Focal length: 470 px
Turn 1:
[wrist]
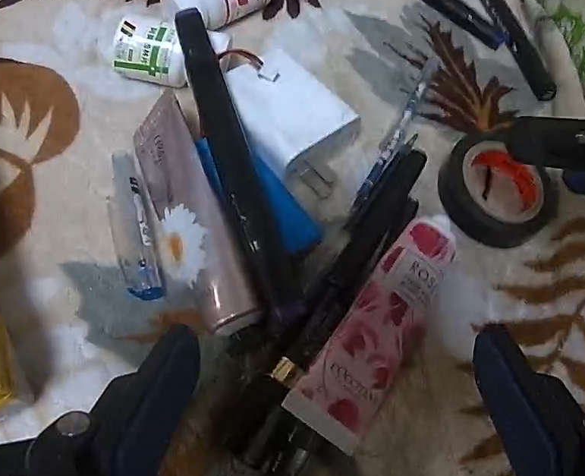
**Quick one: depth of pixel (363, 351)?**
16.9 cm from the camera.

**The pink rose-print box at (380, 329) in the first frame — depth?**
The pink rose-print box at (380, 329) in the first frame sits about 17.4 cm away.

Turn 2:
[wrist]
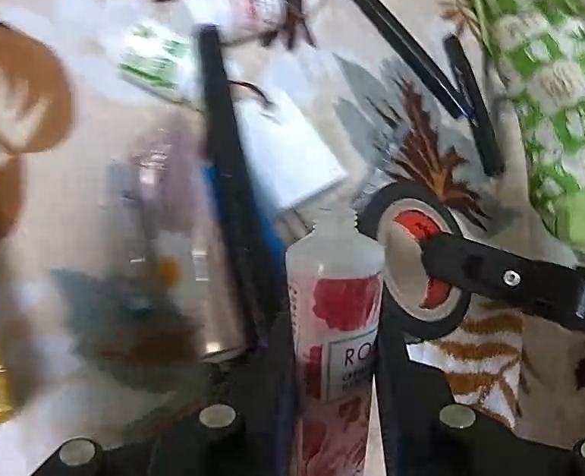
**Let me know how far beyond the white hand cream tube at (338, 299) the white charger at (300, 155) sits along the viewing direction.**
Just about 11.2 cm.

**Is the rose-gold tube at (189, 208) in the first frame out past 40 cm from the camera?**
No

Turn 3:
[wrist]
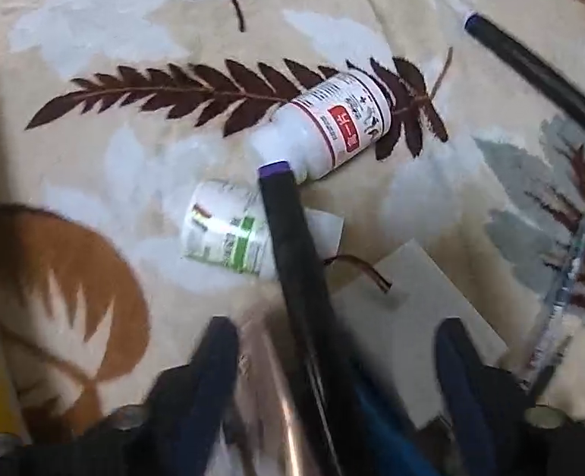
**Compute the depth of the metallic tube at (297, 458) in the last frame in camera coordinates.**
That's 13.7 cm.

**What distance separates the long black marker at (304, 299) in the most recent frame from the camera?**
The depth is 14.7 cm.

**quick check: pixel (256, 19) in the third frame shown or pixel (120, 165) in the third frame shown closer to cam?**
pixel (120, 165) in the third frame shown

